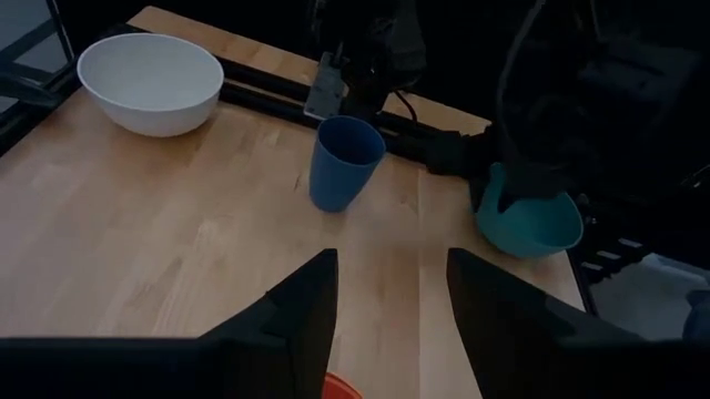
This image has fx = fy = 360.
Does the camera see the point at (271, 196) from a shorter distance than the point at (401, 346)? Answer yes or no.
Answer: No
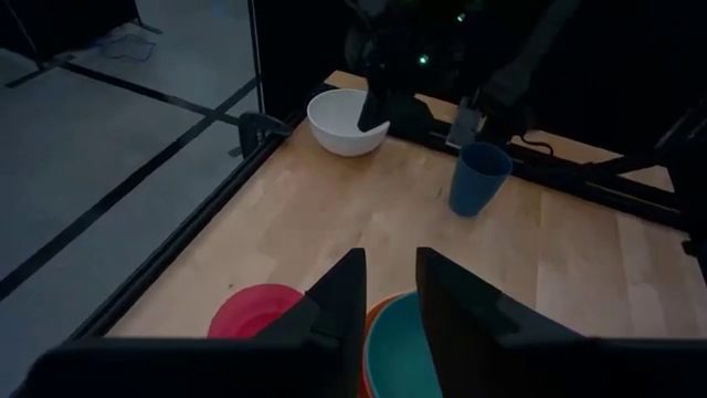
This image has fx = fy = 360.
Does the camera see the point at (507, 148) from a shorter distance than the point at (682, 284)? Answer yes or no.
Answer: No
